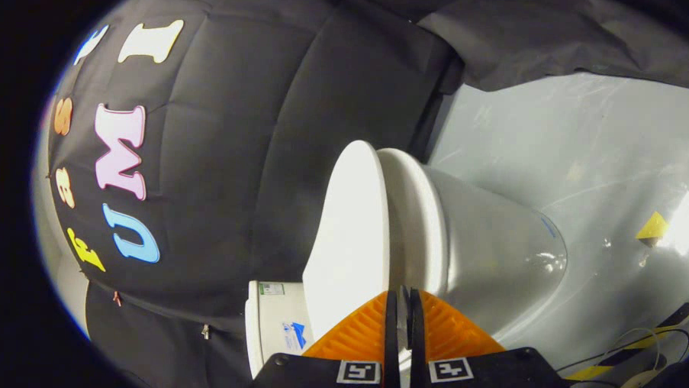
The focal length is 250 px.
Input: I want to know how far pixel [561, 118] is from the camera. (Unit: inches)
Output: It's 14.7 in away.
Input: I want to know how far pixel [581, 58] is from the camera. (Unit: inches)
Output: It's 11.3 in away.
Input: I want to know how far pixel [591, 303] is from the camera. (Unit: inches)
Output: It's 8.6 in away.
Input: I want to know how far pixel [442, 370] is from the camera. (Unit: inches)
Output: It's 2.3 in away.
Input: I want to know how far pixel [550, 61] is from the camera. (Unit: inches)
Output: It's 14.9 in away.
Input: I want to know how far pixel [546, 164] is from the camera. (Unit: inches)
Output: It's 16.0 in away.
